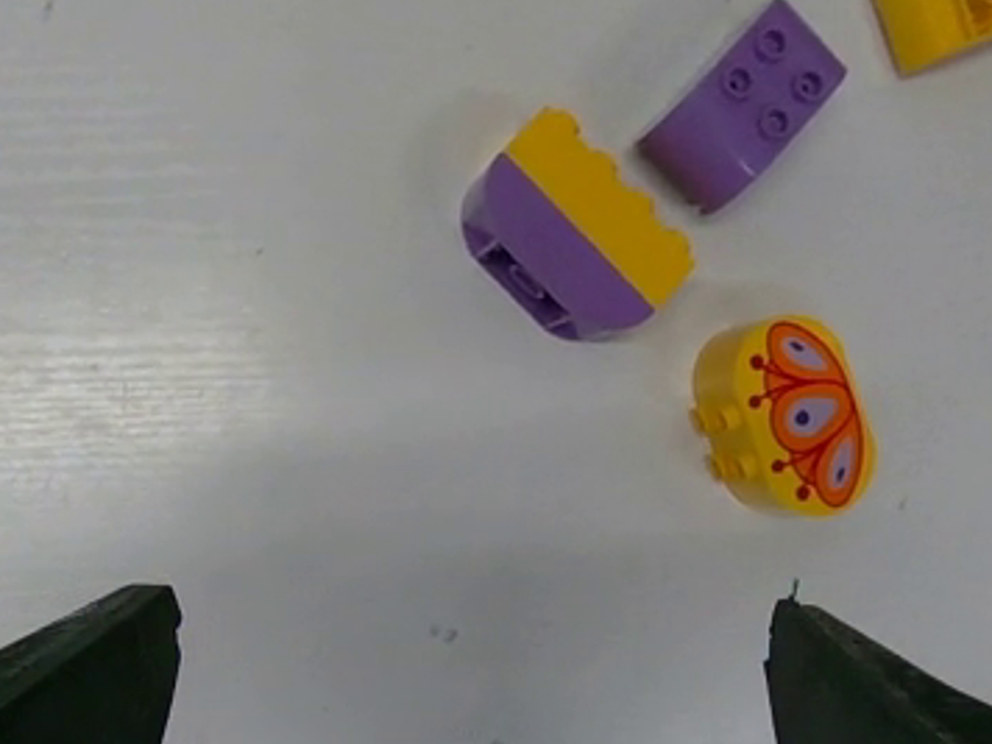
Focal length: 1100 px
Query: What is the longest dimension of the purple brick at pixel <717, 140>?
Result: 5.9 centimeters
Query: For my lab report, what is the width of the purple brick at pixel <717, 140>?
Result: 3.0 centimeters
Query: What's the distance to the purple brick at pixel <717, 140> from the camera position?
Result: 31.5 centimeters
